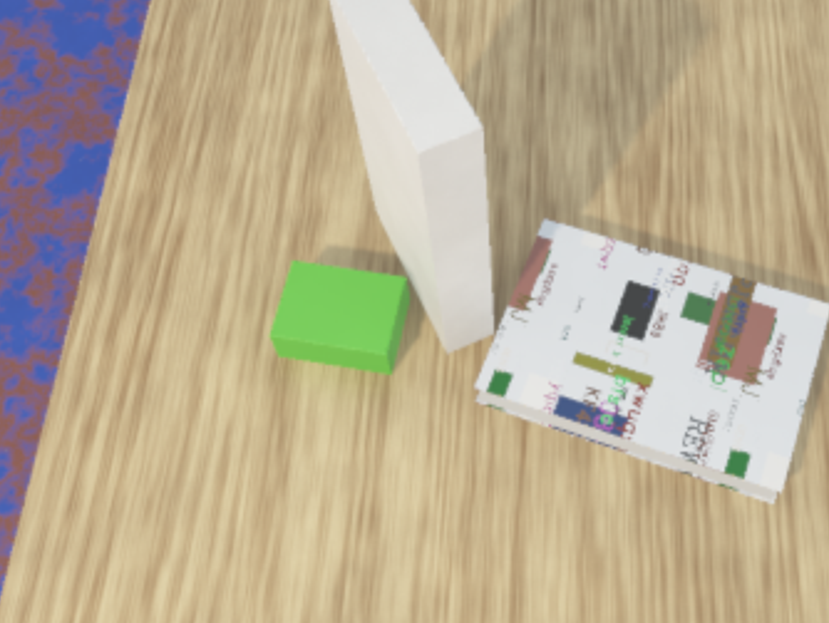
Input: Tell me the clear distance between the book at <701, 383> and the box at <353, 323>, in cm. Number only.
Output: 6
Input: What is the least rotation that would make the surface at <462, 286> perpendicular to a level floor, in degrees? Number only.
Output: 0
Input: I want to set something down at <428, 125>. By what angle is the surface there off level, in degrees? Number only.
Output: 0
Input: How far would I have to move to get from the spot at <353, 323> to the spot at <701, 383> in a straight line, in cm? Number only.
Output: 21
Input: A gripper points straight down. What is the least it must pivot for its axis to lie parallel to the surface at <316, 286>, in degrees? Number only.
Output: 90
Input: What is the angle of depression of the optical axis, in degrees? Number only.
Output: 62
